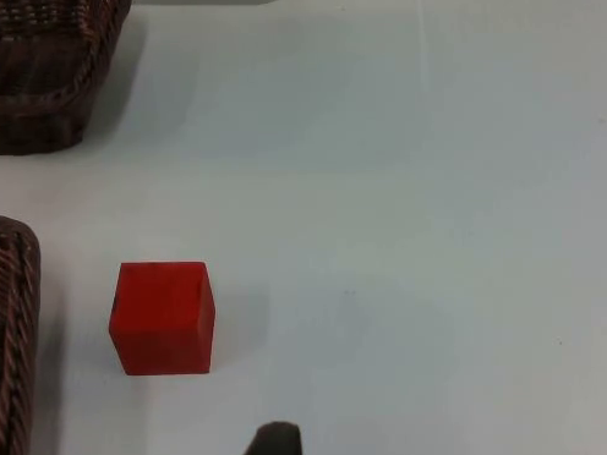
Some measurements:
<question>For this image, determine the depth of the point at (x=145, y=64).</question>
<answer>66.0 cm.</answer>
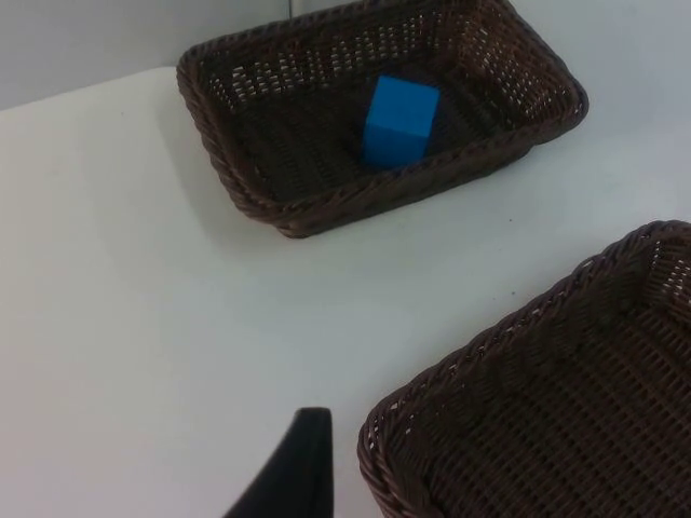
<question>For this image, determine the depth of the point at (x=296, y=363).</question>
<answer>46.8 cm.</answer>
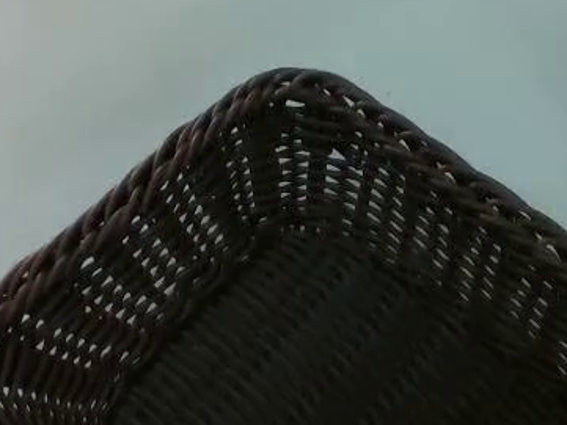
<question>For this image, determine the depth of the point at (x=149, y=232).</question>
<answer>36.3 cm.</answer>
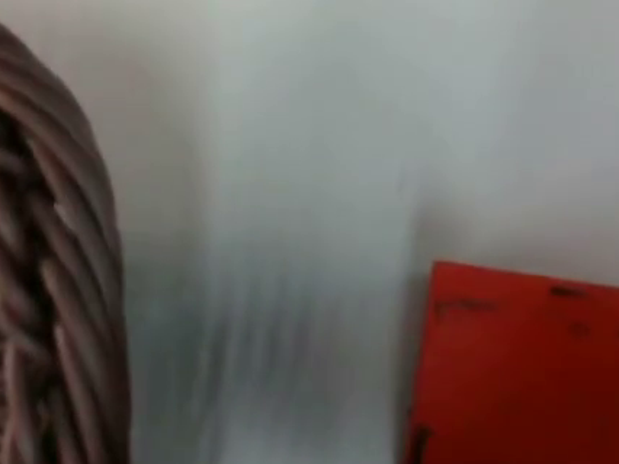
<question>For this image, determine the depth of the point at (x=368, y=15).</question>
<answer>18.2 cm.</answer>
